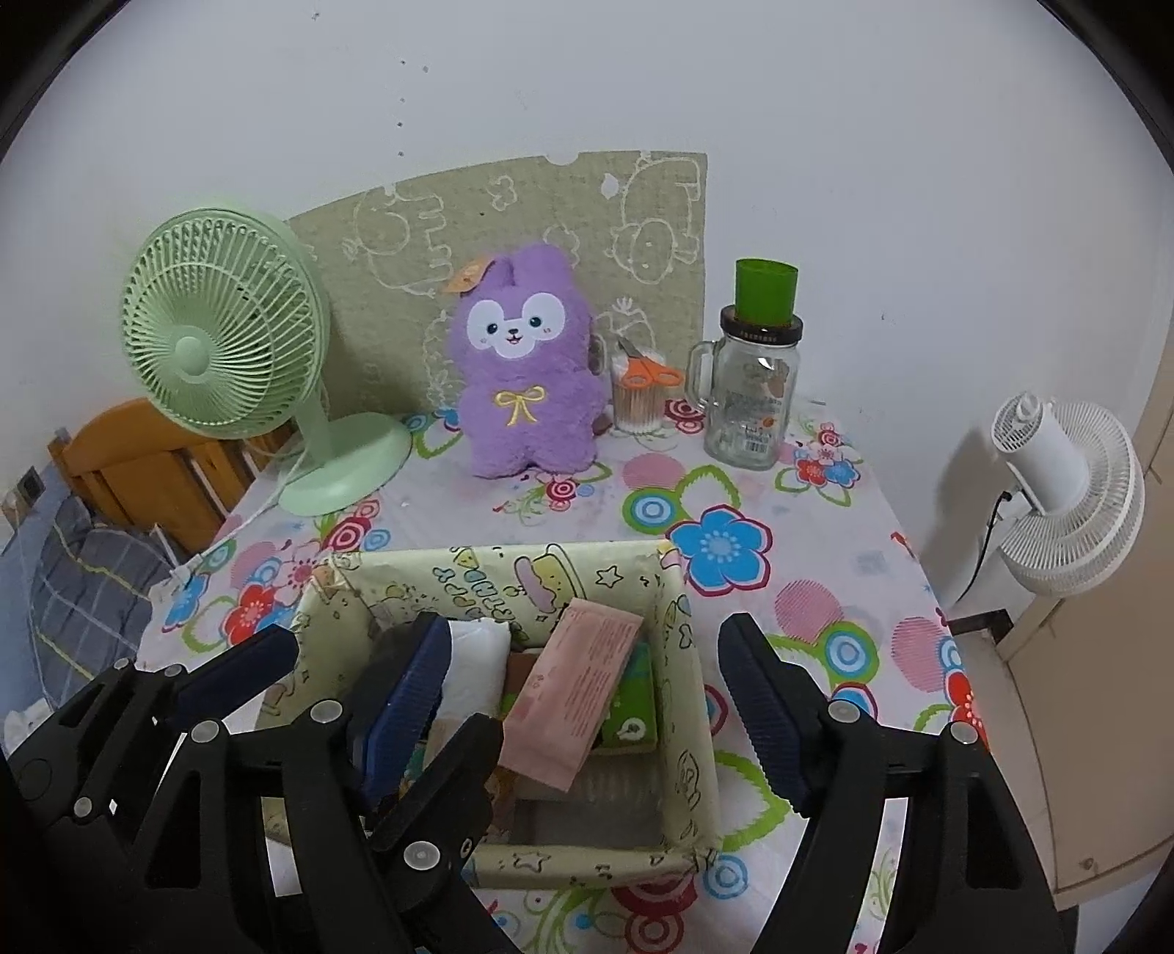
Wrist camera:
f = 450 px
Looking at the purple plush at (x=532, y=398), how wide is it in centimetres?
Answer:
I'd say 11.6 cm.
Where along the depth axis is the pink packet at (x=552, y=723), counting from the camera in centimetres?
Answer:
Maybe 17.7 cm.
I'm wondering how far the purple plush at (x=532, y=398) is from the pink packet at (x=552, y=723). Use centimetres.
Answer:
Best guess: 27.8 cm.
